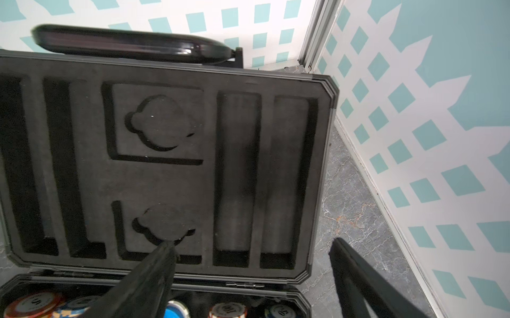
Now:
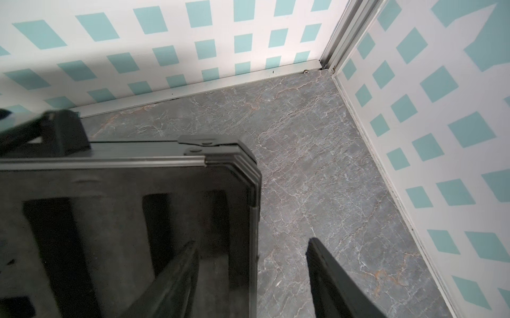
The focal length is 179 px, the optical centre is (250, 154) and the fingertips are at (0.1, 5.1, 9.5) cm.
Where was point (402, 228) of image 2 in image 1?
[361, 185]
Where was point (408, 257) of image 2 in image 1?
[365, 207]
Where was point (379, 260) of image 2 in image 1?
[341, 208]
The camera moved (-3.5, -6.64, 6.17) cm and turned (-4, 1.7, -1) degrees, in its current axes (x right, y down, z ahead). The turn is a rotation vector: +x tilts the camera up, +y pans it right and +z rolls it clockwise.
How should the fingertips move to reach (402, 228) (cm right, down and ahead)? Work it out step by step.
Same point in image 1: (361, 185)
Lens distortion: small
Without the rotation = (361, 185) rotated by (4, -1.7, 1) degrees = (352, 174)
Disparity in y = 174 - 228 = -54 px
Pixels from centre = 174 - 154 = 20 px
Depth = (focal length * move down - pixels from centre * move ahead) / disparity = (179 * (-6.64) - 20 * 6.17) / (-54) = (-1188.56 - 123.4) / (-54) = -1311.96 / (-54) = 24.3 cm
Right of the camera ~ 20.8 cm
Down from the camera ~ 9.6 cm
From the fingertips = (right, down, depth) - fingertips = (20.8, 9.6, 24.3) - (0.1, 5.1, 9.5) = (20.7, 4.5, 14.8) cm
Between the fingers? no
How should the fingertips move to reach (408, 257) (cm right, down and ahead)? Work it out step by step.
Same point in image 1: (365, 207)
Lens distortion: small
Without the rotation = (365, 207) rotated by (4, -1.7, 1) degrees = (355, 195)
Disparity in y = 195 - 257 = -62 px
Pixels from centre = 195 - 154 = 41 px
Depth = (focal length * move down - pixels from centre * move ahead) / disparity = (179 * (-6.64) - 41 * 6.17) / (-62) = (-1188.56 - 252.97) / (-62) = -1441.53 / (-62) = 23.3 cm
Right of the camera ~ 20.6 cm
Down from the camera ~ 12.7 cm
From the fingertips = (right, down, depth) - fingertips = (20.6, 12.7, 23.3) - (0.1, 5.1, 9.5) = (20.5, 7.6, 13.8) cm
Between the fingers? no
